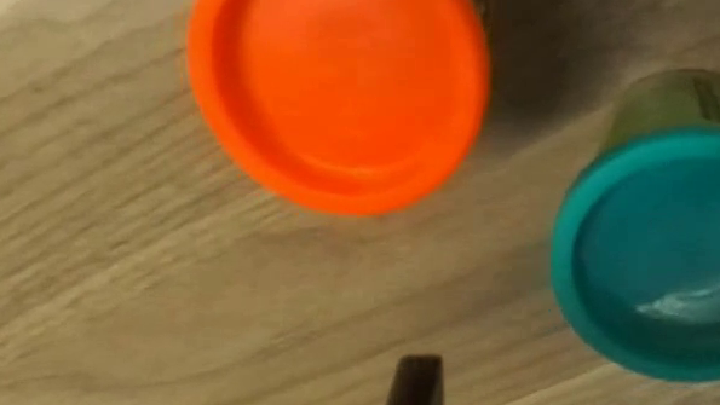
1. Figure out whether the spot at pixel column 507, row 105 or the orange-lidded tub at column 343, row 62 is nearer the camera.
Pretty sure it's the orange-lidded tub at column 343, row 62.
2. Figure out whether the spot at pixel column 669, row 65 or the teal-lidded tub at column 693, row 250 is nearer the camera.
Pretty sure it's the teal-lidded tub at column 693, row 250.
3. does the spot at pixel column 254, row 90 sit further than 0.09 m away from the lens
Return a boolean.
true
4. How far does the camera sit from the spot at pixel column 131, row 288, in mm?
Looks like 261 mm.
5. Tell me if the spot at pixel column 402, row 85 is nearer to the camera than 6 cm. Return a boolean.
false
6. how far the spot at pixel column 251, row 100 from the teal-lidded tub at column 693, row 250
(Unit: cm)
My estimate is 8.3 cm.
